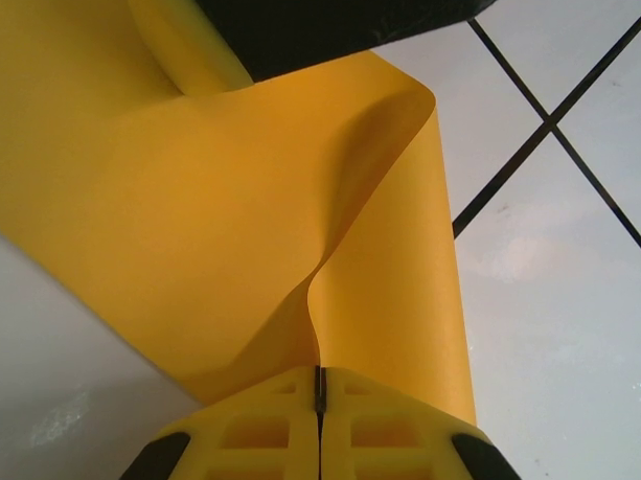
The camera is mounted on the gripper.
Seen from the camera, the surface at <514, 215> lies at a depth of 5 in.
The camera depth at the surface at <491, 329> is 5 in.
The surface at <638, 114> sits 6 in from the camera.
The surface at <264, 378> sits 4 in from the camera.
The surface at <355, 313> sits 4 in from the camera.
The estimated depth of the surface at <598, 50> from the camera is 6 in.
